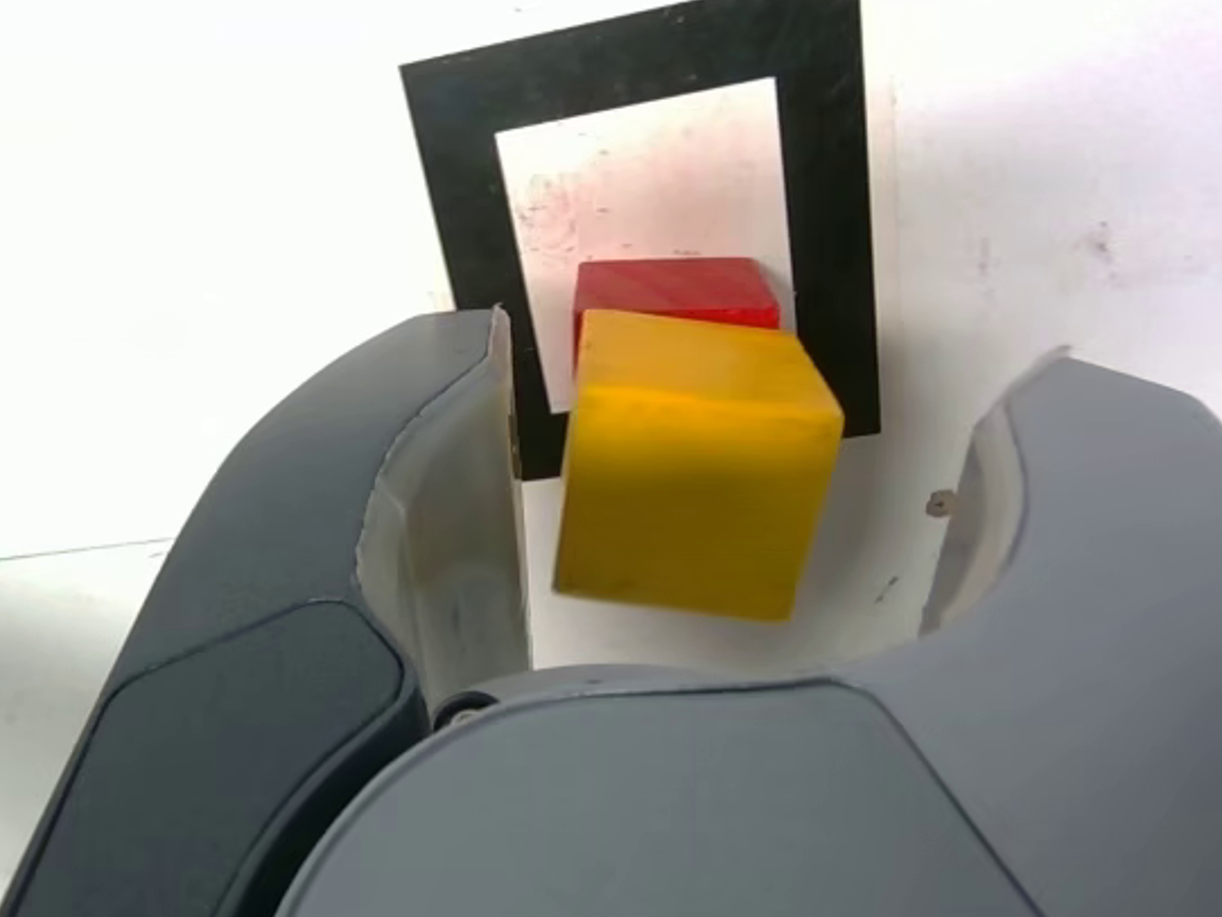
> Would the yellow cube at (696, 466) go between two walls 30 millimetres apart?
Nope.
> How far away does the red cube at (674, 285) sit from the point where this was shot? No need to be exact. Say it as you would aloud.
One hundred eighty-six millimetres.
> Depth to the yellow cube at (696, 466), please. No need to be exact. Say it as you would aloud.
One hundred thirty-six millimetres.
